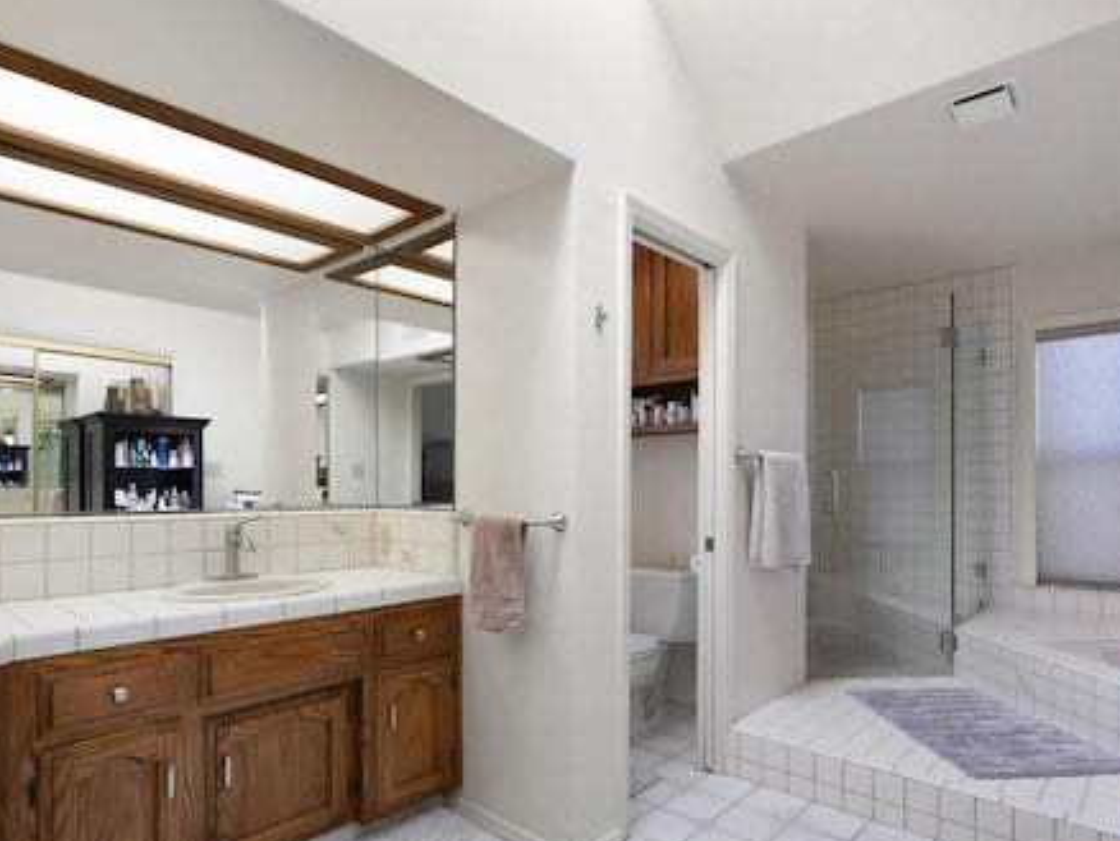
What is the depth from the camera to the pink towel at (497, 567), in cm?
209.6
